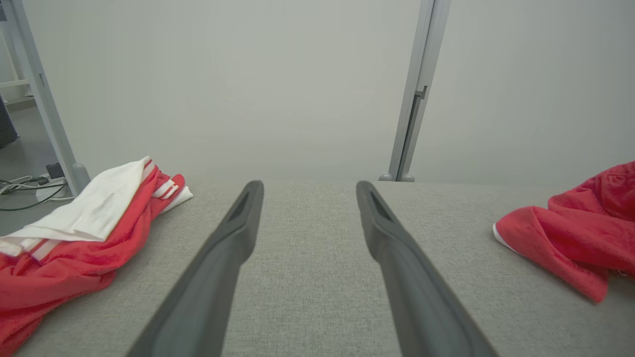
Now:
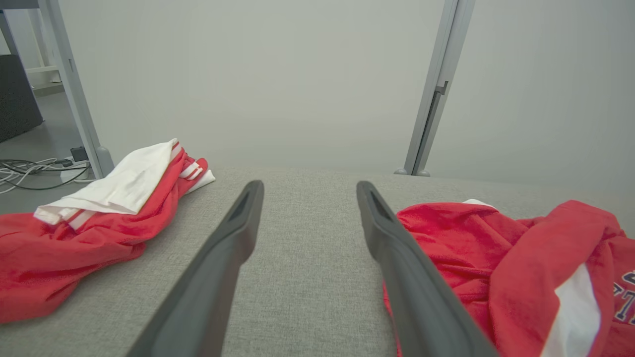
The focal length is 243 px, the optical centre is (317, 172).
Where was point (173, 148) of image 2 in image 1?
[146, 166]
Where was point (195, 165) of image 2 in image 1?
[170, 183]
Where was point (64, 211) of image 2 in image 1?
[26, 242]
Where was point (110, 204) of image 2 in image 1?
[75, 232]
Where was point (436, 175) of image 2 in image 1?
[420, 180]
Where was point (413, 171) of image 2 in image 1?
[398, 176]
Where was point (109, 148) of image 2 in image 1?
[85, 164]
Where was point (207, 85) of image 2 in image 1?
[185, 96]
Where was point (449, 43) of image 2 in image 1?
[426, 49]
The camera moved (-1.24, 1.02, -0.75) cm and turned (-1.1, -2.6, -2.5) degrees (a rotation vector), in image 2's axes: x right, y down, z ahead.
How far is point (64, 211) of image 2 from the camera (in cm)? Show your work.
In image 1: (26, 242)
Lens distortion: too large to triangulate
Estimated depth ≈ 22.8 cm
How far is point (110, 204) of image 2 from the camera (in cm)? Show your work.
In image 1: (75, 232)
Lens distortion: too large to triangulate
Estimated depth ≈ 23.8 cm
